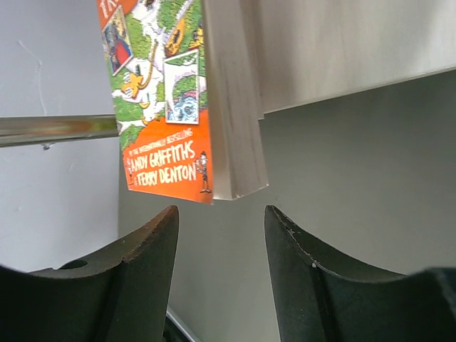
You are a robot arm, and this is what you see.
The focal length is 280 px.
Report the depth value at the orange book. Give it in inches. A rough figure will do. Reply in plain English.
About 7 inches from the camera.
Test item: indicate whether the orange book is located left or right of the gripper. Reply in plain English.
Left, that's it.
